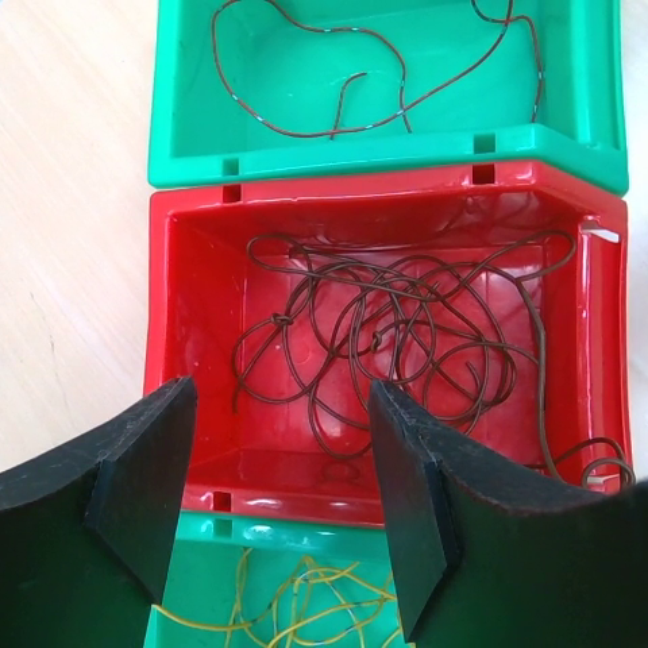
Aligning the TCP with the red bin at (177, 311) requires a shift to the left.
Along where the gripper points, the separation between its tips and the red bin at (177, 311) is 2 in.
